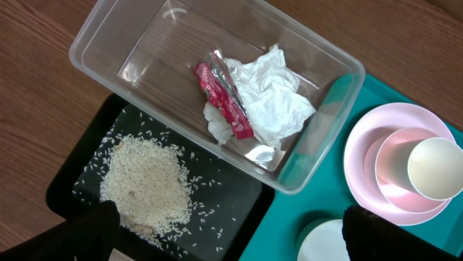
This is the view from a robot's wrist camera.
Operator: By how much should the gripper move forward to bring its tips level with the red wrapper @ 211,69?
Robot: Around 25.6 centimetres
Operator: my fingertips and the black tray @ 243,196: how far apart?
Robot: Around 27.8 centimetres
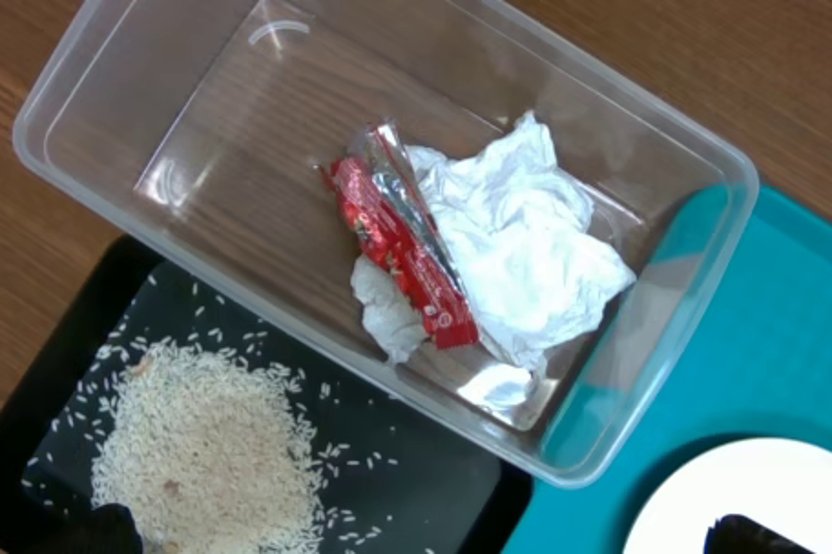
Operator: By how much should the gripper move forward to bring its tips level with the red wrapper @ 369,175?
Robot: Around 25.6 centimetres
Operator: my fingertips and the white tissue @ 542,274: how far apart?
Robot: Around 27.0 centimetres
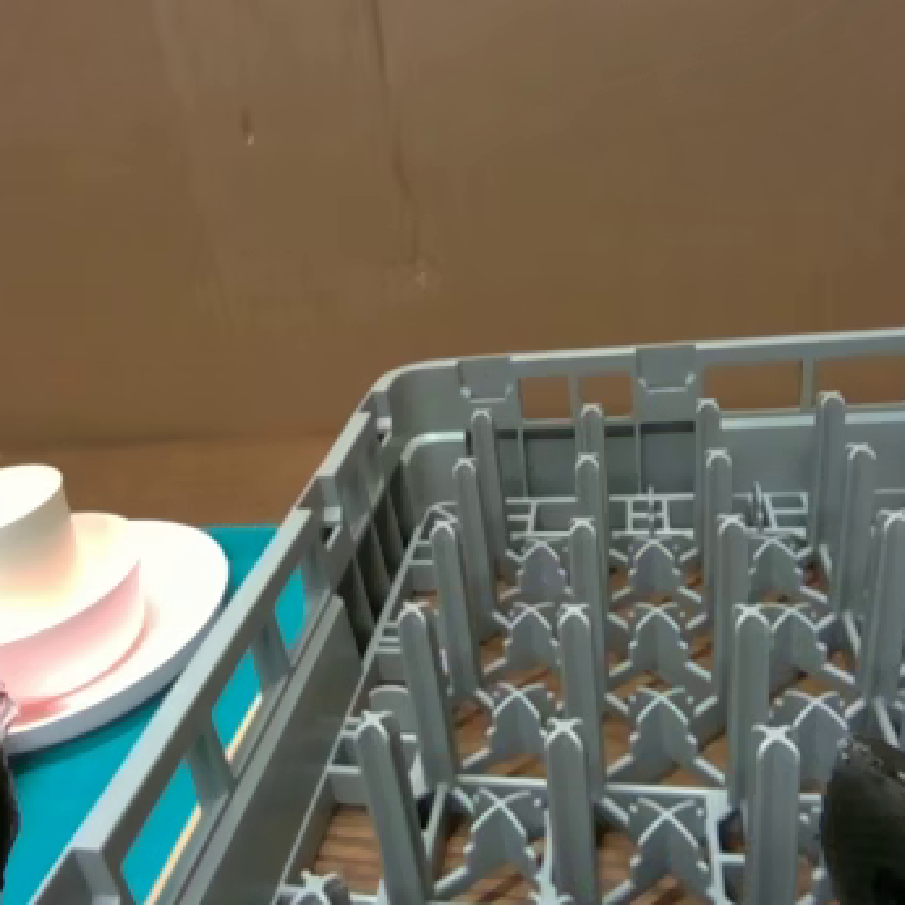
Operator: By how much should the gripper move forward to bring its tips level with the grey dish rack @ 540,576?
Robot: Around 28.8 centimetres
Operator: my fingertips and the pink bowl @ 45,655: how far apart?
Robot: Around 33.2 centimetres
